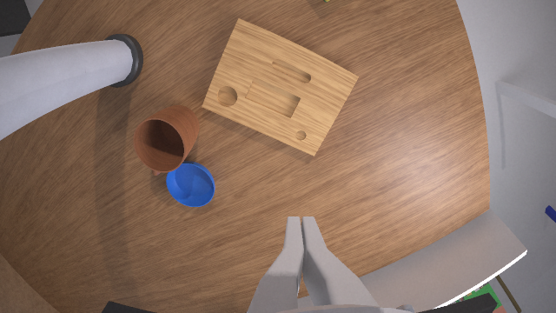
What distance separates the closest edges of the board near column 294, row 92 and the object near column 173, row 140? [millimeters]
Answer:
21
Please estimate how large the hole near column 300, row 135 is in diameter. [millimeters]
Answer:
16
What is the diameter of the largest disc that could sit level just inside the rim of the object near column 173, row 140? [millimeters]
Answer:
78
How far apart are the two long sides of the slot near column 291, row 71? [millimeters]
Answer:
15
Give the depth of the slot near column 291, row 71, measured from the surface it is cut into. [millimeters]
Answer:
6
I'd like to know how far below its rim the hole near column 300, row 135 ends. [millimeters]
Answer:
4
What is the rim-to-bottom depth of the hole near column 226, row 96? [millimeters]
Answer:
9
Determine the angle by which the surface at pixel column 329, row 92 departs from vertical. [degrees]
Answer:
90
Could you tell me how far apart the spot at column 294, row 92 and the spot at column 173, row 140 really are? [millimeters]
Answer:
220
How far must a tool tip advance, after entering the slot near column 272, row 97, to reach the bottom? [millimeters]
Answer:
7
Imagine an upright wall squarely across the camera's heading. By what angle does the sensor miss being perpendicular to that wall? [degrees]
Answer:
26
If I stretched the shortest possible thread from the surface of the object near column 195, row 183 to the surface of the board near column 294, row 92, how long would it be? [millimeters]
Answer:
95
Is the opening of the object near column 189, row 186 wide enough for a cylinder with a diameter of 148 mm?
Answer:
no
